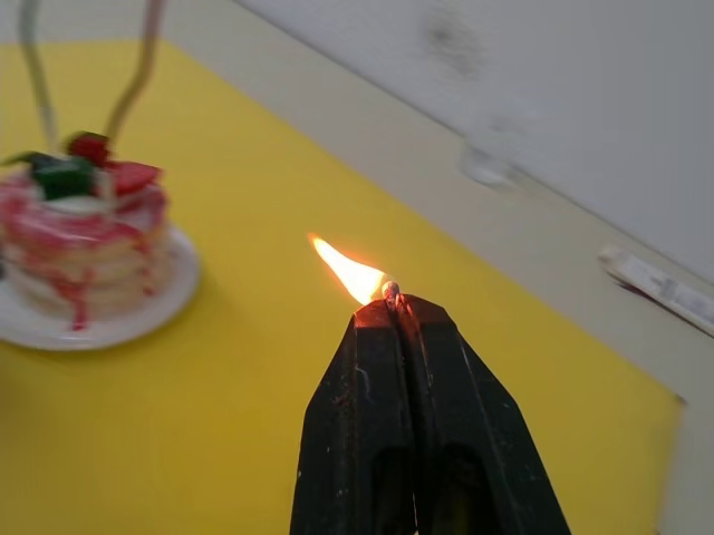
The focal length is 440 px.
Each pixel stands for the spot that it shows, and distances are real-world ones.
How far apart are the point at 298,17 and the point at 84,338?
73.4 centimetres

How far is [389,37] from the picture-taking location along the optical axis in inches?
27.22

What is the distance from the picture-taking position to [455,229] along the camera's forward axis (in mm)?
445

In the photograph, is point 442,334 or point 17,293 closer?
point 442,334

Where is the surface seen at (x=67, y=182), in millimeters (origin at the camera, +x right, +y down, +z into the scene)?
(-143, -40, 213)

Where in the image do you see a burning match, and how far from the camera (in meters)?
(392, 293), 0.099 meters

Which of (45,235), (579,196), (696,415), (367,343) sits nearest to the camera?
(367,343)

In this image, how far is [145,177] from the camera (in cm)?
22.4

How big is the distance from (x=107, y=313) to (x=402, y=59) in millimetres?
613

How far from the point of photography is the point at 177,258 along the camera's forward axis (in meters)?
0.283

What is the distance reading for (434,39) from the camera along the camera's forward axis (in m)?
0.652

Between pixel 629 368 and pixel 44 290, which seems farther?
pixel 629 368

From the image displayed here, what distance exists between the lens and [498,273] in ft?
1.309

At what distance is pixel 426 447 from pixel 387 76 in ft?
2.414

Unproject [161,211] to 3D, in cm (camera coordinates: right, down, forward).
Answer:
(-10.6, -2.8, 23.4)

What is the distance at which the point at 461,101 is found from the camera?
65.7 centimetres

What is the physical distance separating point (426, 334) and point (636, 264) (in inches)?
20.38

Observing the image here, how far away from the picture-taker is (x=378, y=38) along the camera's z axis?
70.3 cm
